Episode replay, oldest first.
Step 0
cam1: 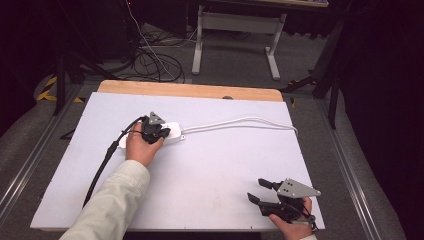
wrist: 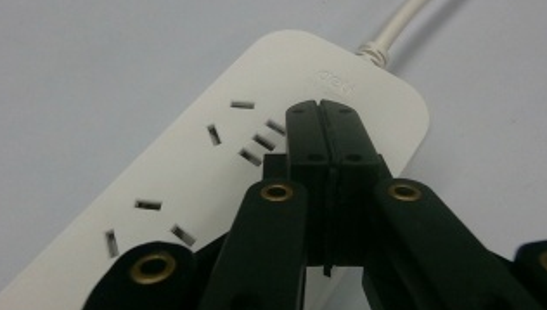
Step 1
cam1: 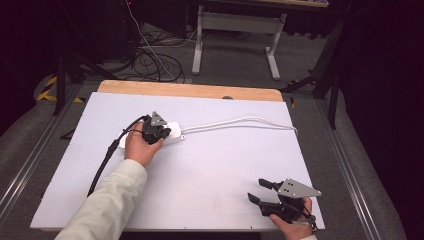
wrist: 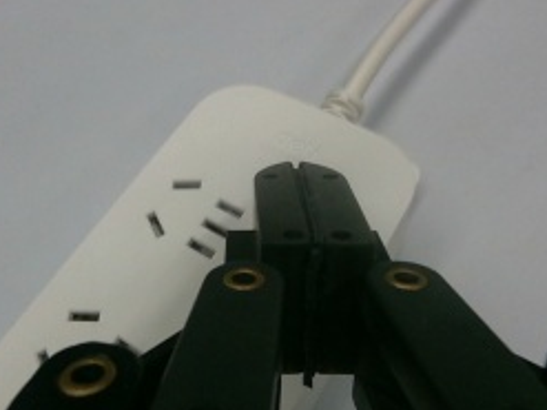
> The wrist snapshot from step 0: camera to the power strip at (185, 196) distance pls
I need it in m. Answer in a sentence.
It's roughly 0.11 m from the lens.
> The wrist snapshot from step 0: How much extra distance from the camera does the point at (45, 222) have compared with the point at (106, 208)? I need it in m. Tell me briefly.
About 0.03 m further away.
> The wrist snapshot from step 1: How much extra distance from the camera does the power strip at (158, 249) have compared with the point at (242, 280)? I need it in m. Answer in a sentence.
It's 0.04 m deeper.
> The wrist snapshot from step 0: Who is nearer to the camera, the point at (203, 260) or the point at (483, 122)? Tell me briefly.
Going with the point at (203, 260).
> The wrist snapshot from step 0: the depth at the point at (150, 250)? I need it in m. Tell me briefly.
0.07 m or so.
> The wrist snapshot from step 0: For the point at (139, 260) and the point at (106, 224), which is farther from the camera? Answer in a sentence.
My answer is the point at (106, 224).
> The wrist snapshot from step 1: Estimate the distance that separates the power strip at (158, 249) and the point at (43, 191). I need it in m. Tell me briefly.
Close to 0.07 m.
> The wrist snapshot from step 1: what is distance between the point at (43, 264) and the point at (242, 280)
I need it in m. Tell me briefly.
0.10 m or so.
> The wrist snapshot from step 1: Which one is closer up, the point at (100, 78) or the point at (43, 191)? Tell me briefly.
The point at (43, 191), I think.
